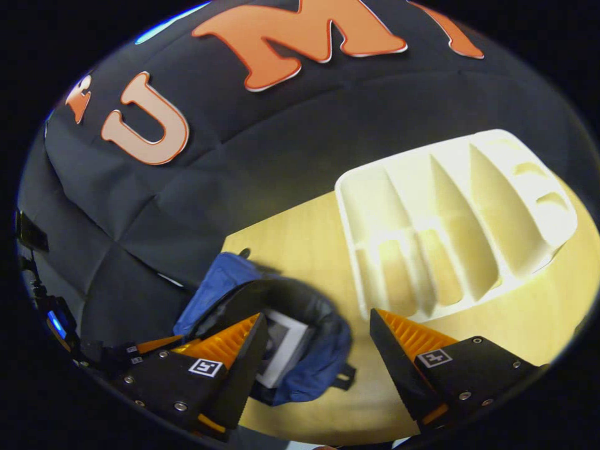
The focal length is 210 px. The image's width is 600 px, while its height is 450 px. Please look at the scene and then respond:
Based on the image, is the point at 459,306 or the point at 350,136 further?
the point at 350,136

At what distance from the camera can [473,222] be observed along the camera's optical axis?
281 millimetres

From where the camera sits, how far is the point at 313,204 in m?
0.621

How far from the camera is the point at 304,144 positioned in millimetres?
451

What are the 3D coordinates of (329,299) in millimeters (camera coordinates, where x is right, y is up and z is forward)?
(58, -169, 372)

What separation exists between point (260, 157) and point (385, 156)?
0.330m

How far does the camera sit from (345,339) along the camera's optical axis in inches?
11.12

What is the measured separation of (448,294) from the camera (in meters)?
0.248

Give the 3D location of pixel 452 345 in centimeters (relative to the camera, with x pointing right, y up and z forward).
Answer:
(7.4, -6.6, 5.8)

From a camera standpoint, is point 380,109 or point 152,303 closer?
point 380,109

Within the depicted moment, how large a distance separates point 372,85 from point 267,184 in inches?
15.91

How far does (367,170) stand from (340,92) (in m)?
0.223

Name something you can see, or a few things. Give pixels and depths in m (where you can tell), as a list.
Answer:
- pale bookshelf [457,212]: 0.307 m
- worktop [520,300]

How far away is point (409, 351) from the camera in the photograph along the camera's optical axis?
0.229 feet

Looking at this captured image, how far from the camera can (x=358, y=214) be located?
1.109 ft

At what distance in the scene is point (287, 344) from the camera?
294 mm

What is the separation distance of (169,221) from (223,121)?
0.483 m

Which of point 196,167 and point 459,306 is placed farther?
point 196,167
